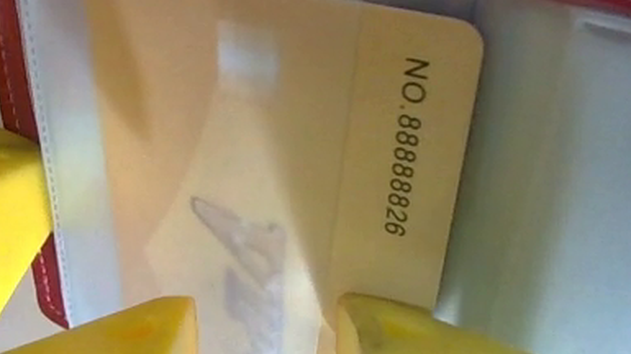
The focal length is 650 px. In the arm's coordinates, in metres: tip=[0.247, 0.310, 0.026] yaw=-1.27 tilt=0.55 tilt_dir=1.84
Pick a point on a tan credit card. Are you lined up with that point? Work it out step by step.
Tan credit card: pixel (284, 127)
Where the gripper would land: (291, 302)
Offset right in the image: about -0.003 m
Offset up in the image: about 0.029 m
Image right, in the arm's axes = (cos(yaw), sin(yaw)) = (cos(-1.27), sin(-1.27)) = (0.296, -0.955)
Image up, in the arm's axes = (-sin(yaw), cos(yaw)) = (0.955, 0.296)
Move = offset right * image right + offset up * image up = -0.003 * (0.296, -0.955) + 0.029 * (0.955, 0.296) = (0.027, 0.011) m
Goal = tip + move = (0.247, 0.310) + (0.027, 0.011) = (0.274, 0.321) m
Length of the move = sqrt(0.027^2 + 0.011^2) = 0.029 m
Lined up (within 0.02 m)? 0.029 >= 0.02, so no
